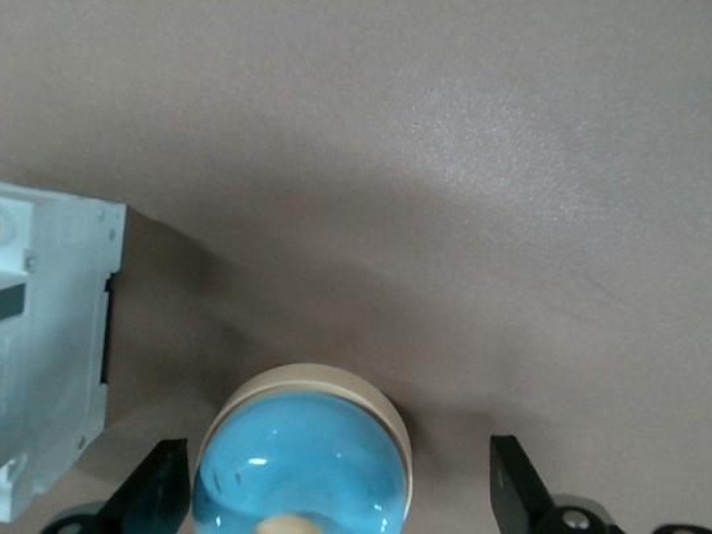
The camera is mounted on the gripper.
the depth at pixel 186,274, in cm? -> 15.4 cm
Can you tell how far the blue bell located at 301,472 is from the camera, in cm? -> 12.7 cm
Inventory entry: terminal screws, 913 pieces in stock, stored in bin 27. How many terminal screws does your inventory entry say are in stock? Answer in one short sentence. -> There are 913 pieces in stock.
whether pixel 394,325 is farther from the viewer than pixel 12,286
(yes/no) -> yes
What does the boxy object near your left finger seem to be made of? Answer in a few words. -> Hard white plastic
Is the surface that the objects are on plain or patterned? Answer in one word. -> Plain
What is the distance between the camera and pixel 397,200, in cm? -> 14.7 cm
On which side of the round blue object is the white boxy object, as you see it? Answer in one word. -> Left
